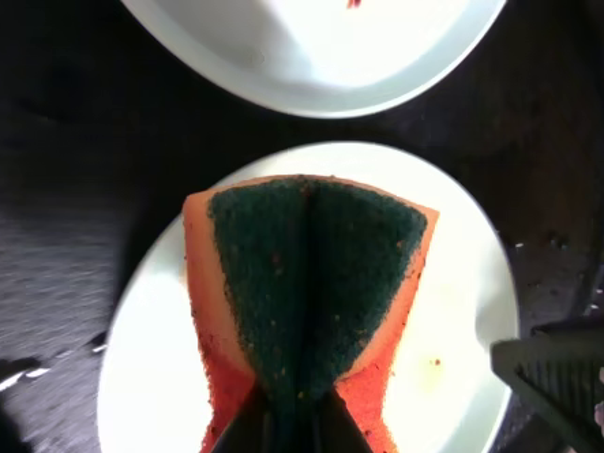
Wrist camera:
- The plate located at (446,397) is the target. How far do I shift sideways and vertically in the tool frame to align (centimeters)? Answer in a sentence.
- It's 8.0 cm right and 9.6 cm down.
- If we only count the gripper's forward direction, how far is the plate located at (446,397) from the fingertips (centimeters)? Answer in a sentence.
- I'd say 9.8 cm.
